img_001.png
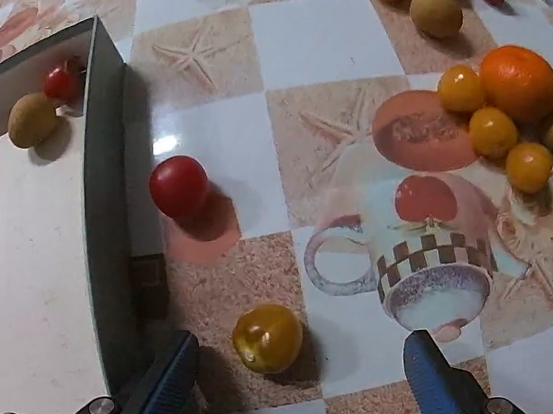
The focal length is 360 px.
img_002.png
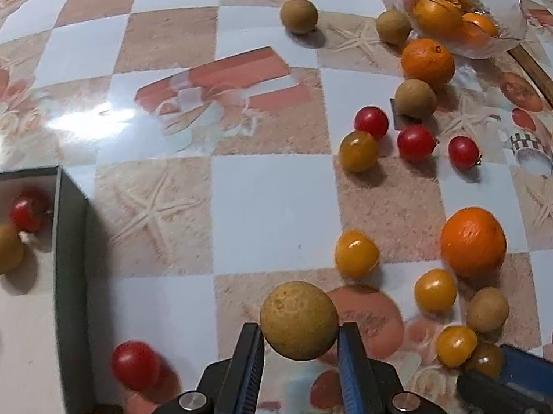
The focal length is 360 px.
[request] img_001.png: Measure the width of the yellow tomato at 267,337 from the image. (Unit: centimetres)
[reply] roughly 2.3cm
